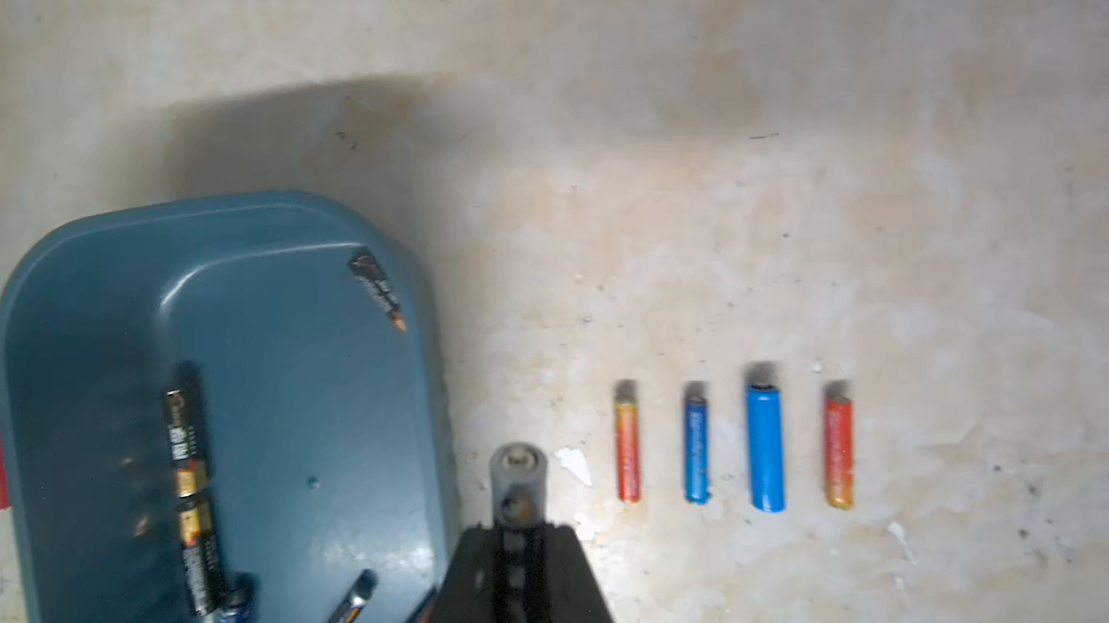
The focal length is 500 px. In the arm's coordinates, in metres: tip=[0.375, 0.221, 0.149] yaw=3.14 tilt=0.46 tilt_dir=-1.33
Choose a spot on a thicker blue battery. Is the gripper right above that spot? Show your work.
Thicker blue battery: pixel (766, 444)
Going straight down, the gripper lands at: (497, 558)
Error right in the picture ≈ 0.098 m
Error up in the picture ≈ -0.018 m (measured parallel to the ground, though from here the point appears above the landing spot)
Picture right, in the arm's axes = (cos(yaw), sin(yaw)) = (cos(3.14), sin(3.14)) = (-1.000, 0.002)
Picture up, in the arm's axes = (-sin(yaw), cos(yaw)) = (-0.002, -1.000)
Move = error right * picture right + error up * picture up = 0.098 * (-1.000, 0.002) + (-0.018) * (-0.002, -1.000) = (-0.098, 0.018) m
Target = tip + move = (0.375, 0.221) + (-0.098, 0.018) = (0.277, 0.239) m
Length of the move = sqrt((-0.098)^2 + 0.018^2) = 0.100 m
Lined up (within 0.02 m)? 0.100 >= 0.02, so no
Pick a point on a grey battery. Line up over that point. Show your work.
Grey battery: pixel (516, 467)
Going straight down, the gripper lands at: (497, 558)
Error right in the picture ≈ 0.004 m
Error up in the picture ≈ 0.019 m
Picture right, in the arm's axes = (cos(yaw), sin(yaw)) = (cos(3.14), sin(3.14)) = (-1.000, 0.002)
Picture up, in the arm's axes = (-sin(yaw), cos(yaw)) = (-0.002, -1.000)
Move = error right * picture right + error up * picture up = 0.004 * (-1.000, 0.002) + 0.019 * (-0.002, -1.000) = (-0.004, -0.019) m
Target = tip + move = (0.375, 0.221) + (-0.004, -0.019) = (0.371, 0.202) m
Length of the move = sqrt((-0.004)^2 + (-0.019)^2) = 0.019 m
Lined up before the move (within 0.02 m)? 0.019 < 0.02, so yes
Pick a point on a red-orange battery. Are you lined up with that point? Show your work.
Red-orange battery: pixel (838, 444)
Going straight down, the gripper lands at: (497, 558)
Error right in the picture ≈ 0.128 m
Error up in the picture ≈ -0.019 m (measured parallel to the ground, though from here the point appears above the landing spot)
Picture right, in the arm's axes = (cos(yaw), sin(yaw)) = (cos(3.14), sin(3.14)) = (-1.000, 0.002)
Picture up, in the arm's axes = (-sin(yaw), cos(yaw)) = (-0.002, -1.000)
Move = error right * picture right + error up * picture up = 0.128 * (-1.000, 0.002) + (-0.019) * (-0.002, -1.000) = (-0.128, 0.019) m
Target = tip + move = (0.375, 0.221) + (-0.128, 0.019) = (0.247, 0.240) m
Length of the move = sqrt((-0.128)^2 + 0.019^2) = 0.129 m
Lined up (within 0.02 m)? 0.129 >= 0.02, so no
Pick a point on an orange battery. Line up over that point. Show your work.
Orange battery: pixel (628, 444)
Going straight down, the gripper lands at: (497, 558)
Error right in the picture ≈ 0.041 m
Error up in the picture ≈ -0.021 m (measured parallel to the ground, though from here the point appears above the landing spot)
Picture right, in the arm's axes = (cos(yaw), sin(yaw)) = (cos(3.14), sin(3.14)) = (-1.000, 0.002)
Picture up, in the arm's axes = (-sin(yaw), cos(yaw)) = (-0.002, -1.000)
Move = error right * picture right + error up * picture up = 0.041 * (-1.000, 0.002) + (-0.021) * (-0.002, -1.000) = (-0.041, 0.021) m
Target = tip + move = (0.375, 0.221) + (-0.041, 0.021) = (0.334, 0.242) m
Length of the move = sqrt((-0.041)^2 + 0.021^2) = 0.046 m
Lined up before the move (within 0.02 m)? 0.046 >= 0.02, so no
